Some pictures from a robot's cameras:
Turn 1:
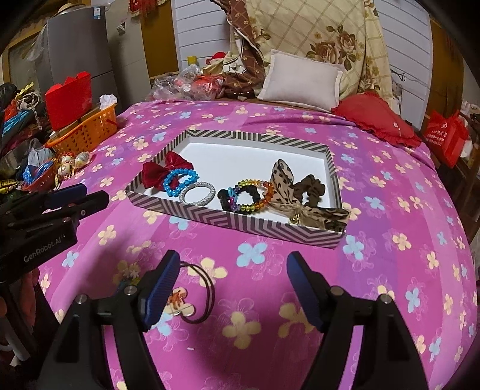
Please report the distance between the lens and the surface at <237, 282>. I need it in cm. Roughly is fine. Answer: I'd say 19 cm.
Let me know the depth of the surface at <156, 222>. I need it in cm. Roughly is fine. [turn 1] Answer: That's 26 cm.
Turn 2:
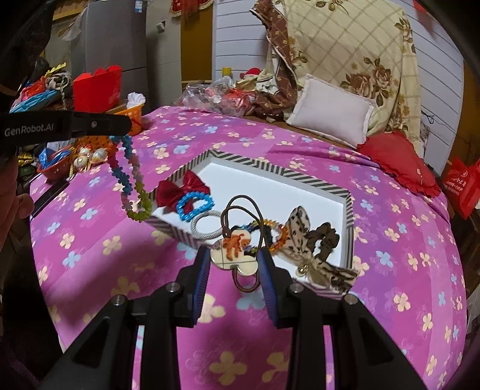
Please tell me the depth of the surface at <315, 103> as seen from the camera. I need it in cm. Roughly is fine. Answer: Approximately 76 cm.
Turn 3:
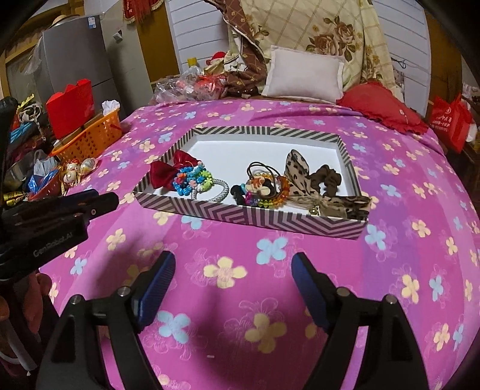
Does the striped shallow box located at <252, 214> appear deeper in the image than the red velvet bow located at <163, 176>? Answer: Nope.
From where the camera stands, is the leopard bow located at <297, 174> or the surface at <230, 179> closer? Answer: The leopard bow located at <297, 174> is in front.
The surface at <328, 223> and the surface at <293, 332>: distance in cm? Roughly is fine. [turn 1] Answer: Somewhere around 14 cm.
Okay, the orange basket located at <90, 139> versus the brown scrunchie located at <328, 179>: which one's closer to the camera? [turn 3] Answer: The closer one is the brown scrunchie.
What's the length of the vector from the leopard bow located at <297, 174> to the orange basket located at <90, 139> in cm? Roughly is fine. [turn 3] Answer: 67 cm
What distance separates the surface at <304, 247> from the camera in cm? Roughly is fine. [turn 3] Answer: 20 cm from the camera.
